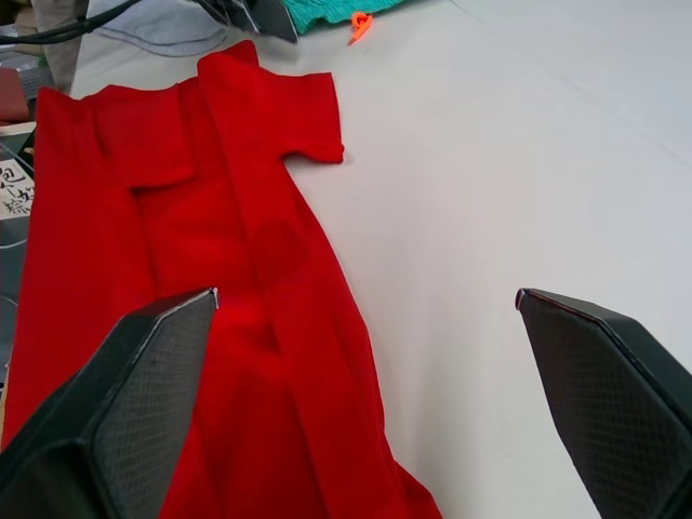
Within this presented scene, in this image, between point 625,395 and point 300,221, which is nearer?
point 625,395

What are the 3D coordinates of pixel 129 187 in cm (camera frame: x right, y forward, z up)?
(-12.6, 24.5, 4.0)

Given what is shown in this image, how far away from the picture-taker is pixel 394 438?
0.158 metres

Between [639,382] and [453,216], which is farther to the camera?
[453,216]

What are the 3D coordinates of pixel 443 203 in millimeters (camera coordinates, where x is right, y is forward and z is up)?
(55, 237, 29)

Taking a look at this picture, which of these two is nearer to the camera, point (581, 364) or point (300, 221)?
point (581, 364)

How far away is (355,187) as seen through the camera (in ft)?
0.829

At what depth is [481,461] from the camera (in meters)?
0.149

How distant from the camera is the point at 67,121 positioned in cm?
27.8

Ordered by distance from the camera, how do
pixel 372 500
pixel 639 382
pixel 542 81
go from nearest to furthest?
pixel 639 382 < pixel 372 500 < pixel 542 81

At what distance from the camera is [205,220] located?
229mm

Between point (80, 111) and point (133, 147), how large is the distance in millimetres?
67

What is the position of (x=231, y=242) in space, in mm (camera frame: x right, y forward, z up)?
(-59, 218, 7)

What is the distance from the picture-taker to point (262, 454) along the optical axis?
5.94 inches

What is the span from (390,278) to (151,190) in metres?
0.150

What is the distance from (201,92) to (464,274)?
0.723 feet

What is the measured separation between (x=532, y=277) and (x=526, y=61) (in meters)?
0.223

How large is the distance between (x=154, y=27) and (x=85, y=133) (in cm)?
20.8

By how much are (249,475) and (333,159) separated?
18.3 cm

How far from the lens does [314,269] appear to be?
200mm

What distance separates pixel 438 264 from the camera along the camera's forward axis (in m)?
0.209

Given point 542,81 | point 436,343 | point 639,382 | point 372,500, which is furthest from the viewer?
point 542,81

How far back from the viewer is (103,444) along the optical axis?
0.055 meters
